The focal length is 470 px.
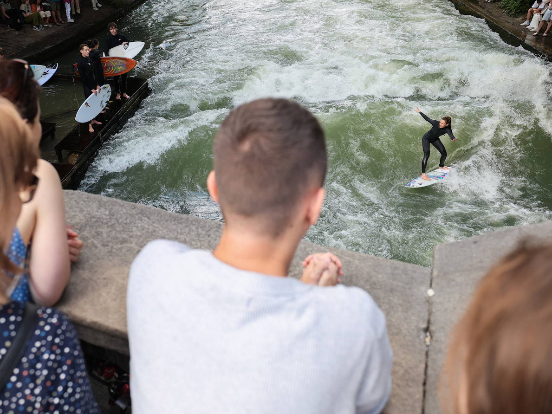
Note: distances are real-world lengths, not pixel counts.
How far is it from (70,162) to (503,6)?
577 inches

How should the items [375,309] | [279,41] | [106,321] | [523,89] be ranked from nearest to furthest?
[375,309] < [106,321] < [523,89] < [279,41]

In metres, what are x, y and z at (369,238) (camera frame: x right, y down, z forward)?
(1.39, 0.46, 6.93)

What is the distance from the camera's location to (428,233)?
695 cm

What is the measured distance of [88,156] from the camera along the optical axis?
844 centimetres

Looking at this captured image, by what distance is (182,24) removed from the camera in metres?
15.9

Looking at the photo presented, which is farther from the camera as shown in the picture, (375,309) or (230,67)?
(230,67)

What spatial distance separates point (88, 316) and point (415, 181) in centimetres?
687

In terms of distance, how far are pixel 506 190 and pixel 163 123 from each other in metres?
6.59

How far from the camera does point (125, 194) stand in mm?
8238

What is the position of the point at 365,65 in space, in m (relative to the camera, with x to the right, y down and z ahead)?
(2.15, -3.39, 11.27)

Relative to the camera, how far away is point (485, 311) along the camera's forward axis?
641 millimetres

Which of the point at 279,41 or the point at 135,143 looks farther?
the point at 279,41

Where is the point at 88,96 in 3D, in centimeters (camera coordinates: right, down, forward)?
(-358, -211, 911)

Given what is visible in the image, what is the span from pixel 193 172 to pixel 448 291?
7308 millimetres

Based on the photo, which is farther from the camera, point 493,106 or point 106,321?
point 493,106

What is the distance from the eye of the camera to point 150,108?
10.3 m

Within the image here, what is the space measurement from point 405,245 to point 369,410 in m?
5.90

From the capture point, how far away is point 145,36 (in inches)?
596

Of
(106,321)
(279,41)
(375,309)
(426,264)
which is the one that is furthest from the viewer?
(279,41)

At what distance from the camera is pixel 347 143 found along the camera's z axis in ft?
29.0

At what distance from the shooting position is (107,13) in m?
16.1

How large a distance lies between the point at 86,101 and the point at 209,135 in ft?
7.40
